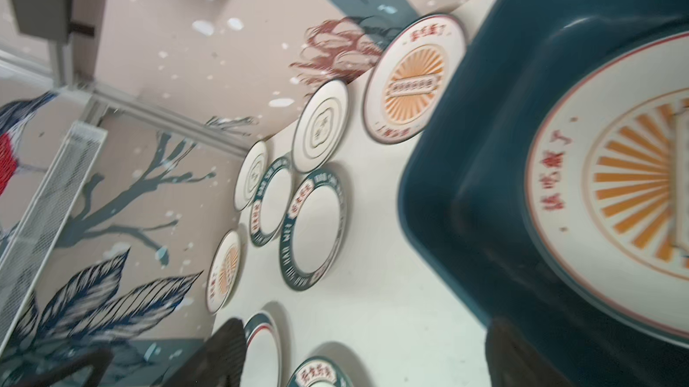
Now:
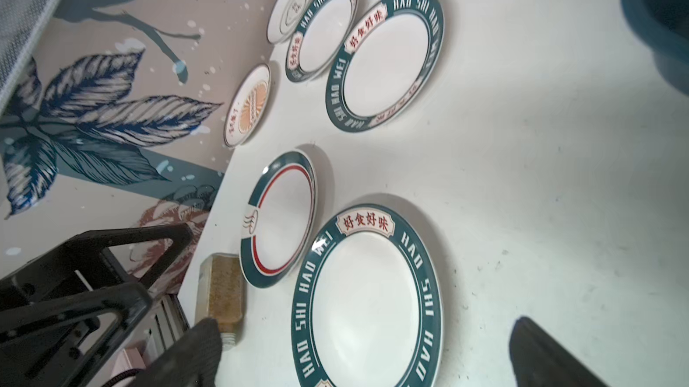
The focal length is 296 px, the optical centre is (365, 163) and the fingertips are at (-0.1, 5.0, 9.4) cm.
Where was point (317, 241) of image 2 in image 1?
out of view
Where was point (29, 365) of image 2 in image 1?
out of view
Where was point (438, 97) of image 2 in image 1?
[351, 252]
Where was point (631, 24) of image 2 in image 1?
[405, 234]
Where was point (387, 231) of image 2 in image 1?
[332, 379]
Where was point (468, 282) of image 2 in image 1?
out of view
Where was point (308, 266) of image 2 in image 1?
out of view
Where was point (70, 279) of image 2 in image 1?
out of view
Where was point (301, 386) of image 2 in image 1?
out of view
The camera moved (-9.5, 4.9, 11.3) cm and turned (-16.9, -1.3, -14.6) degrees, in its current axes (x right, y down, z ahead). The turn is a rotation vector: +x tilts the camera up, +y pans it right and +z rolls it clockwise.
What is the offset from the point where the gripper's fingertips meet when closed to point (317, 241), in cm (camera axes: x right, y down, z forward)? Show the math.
Match in image 1: out of view, so can't triangulate
Estimated depth: about 33.1 cm
Right of the camera: about -5.5 cm
Down from the camera: about 8.2 cm
From the fingertips = (right, down, depth) - fingertips = (-5.5, 8.2, 33.1) - (-0.1, 5.0, 9.4) = (-5.4, 3.2, 23.7) cm
Between the fingers? no
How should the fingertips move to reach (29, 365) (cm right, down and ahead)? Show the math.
Match in image 1: out of view, so can't triangulate
Estimated depth: about 14.2 cm
Right of the camera: about -16.2 cm
Down from the camera: about 9.1 cm
From the fingertips = (right, down, depth) - fingertips = (-16.2, 9.1, 14.2) - (-0.1, 5.0, 9.4) = (-16.1, 4.1, 4.8) cm
Between the fingers? no
